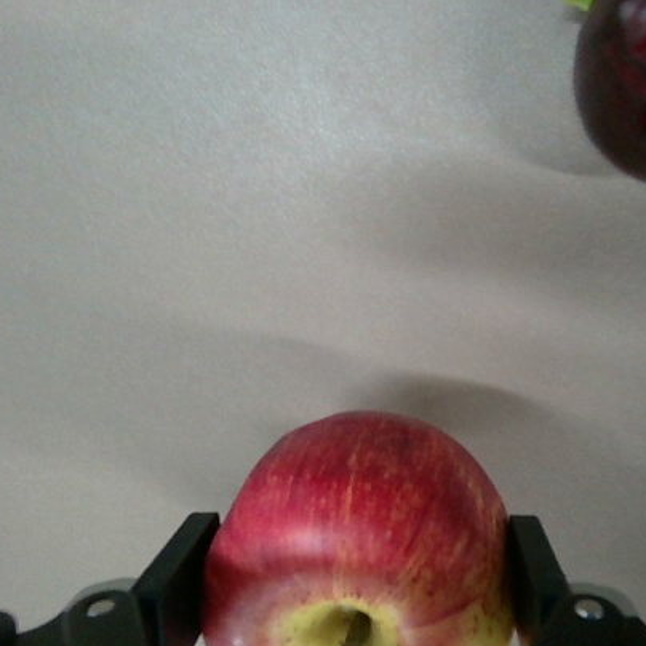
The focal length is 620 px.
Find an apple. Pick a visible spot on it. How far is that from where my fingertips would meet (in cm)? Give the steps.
Where the fingertips would meet: at (362, 559), depth ≈ 16.4 cm
Apple: at (358, 589), depth ≈ 11.9 cm
Ahead = object depth - fingertip depth = 11.9 - 16.4 = -4.5 cm
Right of the fingertips ≈ 0.2 cm
Down from the fingertips ≈ -1.1 cm
Distance = sqrt(ahead^2 + right^2 + down^2) = sqrt((-4.5)^2 + 0.2^2 + (-1.1)^2) = 4.6 cm
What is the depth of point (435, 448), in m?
0.137
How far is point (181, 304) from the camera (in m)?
0.208
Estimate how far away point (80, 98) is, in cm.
19.8
